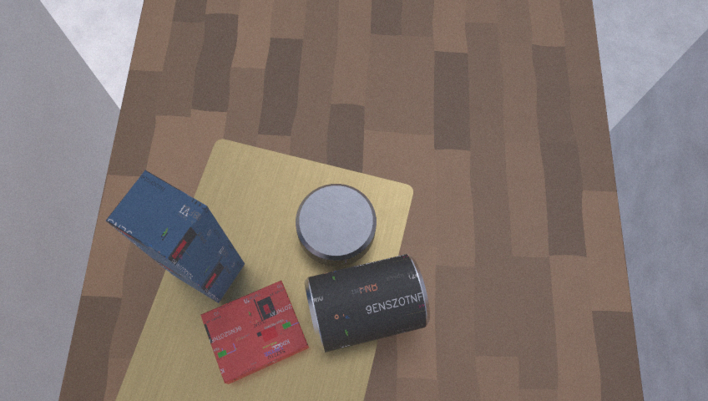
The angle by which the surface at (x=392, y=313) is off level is 35 deg.
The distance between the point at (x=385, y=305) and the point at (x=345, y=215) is 11 centimeters.
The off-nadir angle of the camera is 21 deg.
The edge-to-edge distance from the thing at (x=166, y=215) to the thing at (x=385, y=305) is 7 centimeters.
